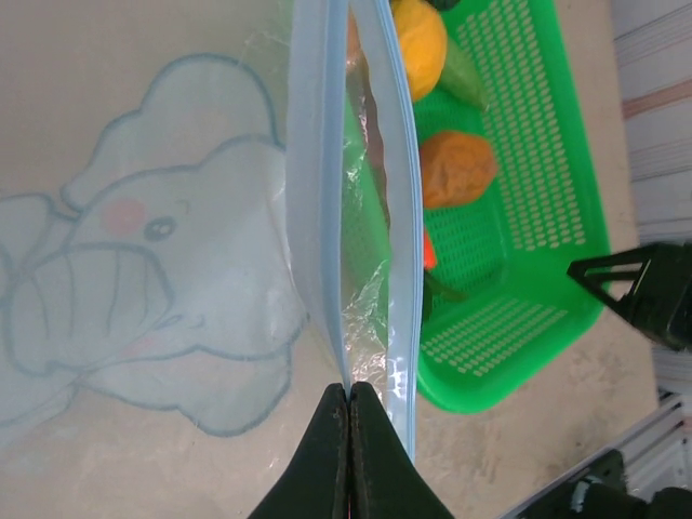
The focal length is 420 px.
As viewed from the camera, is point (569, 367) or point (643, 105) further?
point (643, 105)

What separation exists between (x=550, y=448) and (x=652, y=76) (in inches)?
23.20

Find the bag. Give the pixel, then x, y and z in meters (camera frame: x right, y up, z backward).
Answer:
[162, 270], at (-0.119, -0.009, -0.280)

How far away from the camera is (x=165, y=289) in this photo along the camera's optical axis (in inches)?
11.04

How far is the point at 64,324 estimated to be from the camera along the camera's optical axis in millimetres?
249

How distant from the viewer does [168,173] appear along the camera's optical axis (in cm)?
28.6

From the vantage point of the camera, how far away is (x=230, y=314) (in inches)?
11.91

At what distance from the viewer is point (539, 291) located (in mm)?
411

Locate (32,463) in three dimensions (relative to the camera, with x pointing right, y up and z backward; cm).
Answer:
(-17.5, -11.7, -23.7)

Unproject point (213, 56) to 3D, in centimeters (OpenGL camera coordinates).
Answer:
(-9.4, 14.7, -30.7)

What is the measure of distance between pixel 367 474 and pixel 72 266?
0.840ft

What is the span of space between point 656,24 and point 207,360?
0.81 metres

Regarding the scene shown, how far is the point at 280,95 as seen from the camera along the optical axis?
1.092 feet

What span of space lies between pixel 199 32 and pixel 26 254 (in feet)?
0.62

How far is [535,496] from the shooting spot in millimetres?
467

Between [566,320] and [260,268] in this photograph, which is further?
[566,320]

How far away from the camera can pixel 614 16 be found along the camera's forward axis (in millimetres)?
689

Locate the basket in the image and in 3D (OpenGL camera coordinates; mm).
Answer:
(562,216), at (215, 39, -407)

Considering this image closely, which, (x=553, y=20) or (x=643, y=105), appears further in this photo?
(x=643, y=105)
